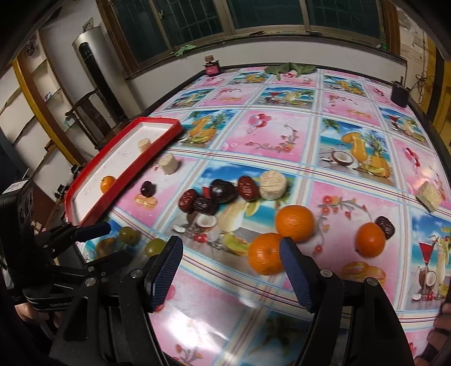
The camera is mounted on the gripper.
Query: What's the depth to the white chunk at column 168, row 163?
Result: 242 mm.
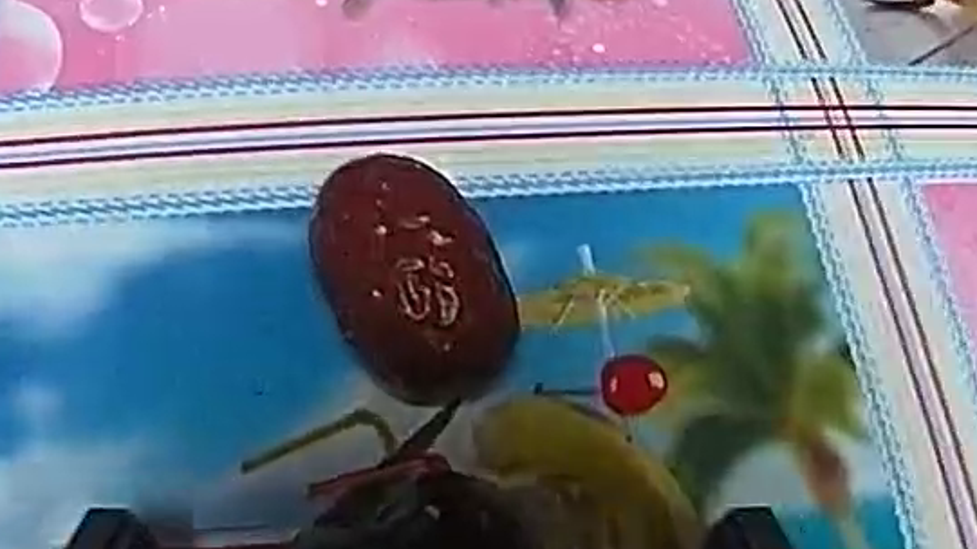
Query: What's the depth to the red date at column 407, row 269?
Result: 132 mm.
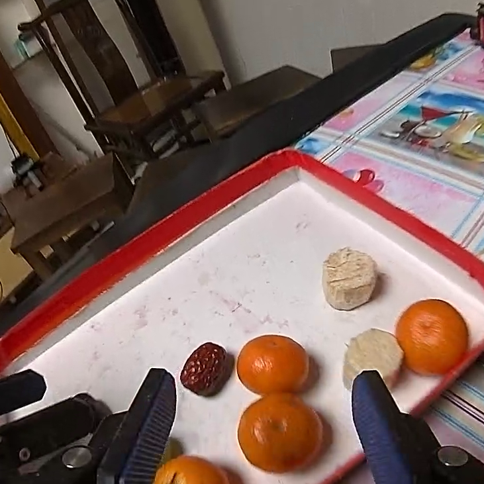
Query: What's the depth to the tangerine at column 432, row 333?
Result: 171 mm.
